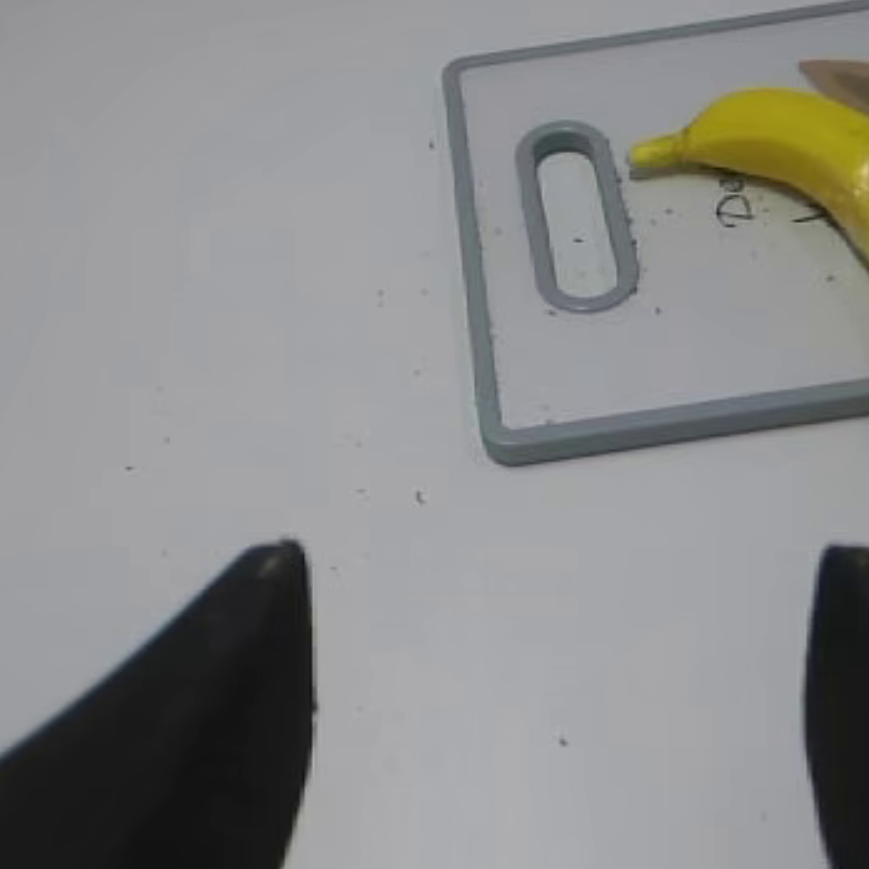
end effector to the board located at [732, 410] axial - 283 mm
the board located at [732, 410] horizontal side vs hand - right
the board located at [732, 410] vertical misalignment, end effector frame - down by 108 mm
